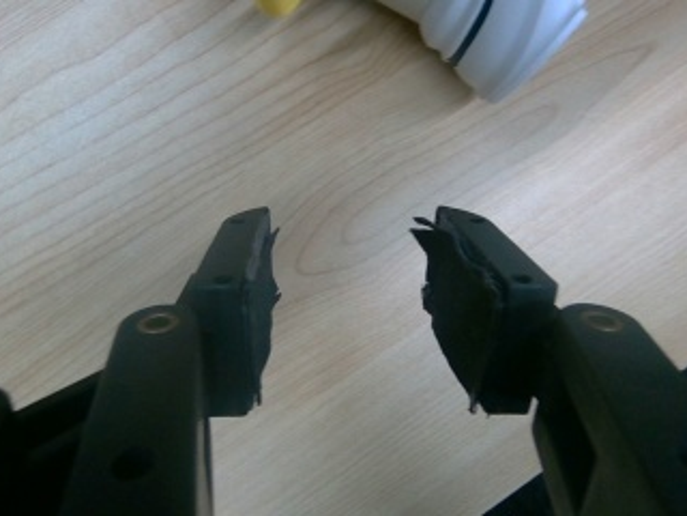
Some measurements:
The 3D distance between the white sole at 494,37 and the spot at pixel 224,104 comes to 10.0 cm.
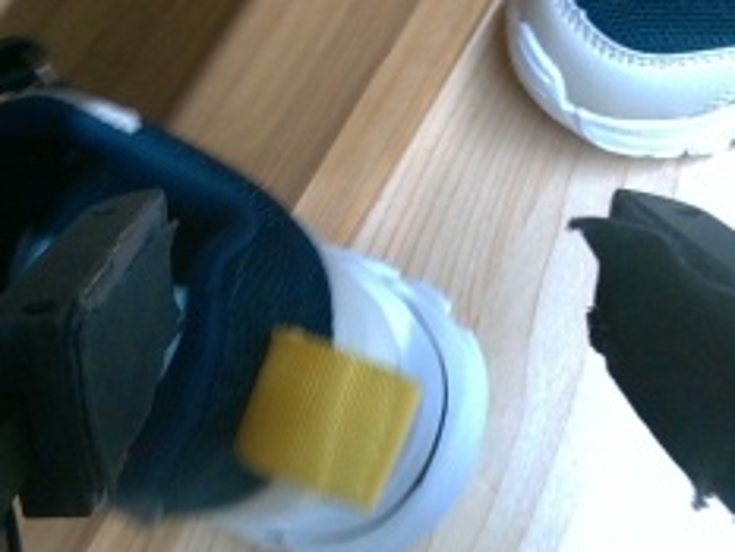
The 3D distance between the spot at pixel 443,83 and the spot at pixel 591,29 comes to 5.9 cm.
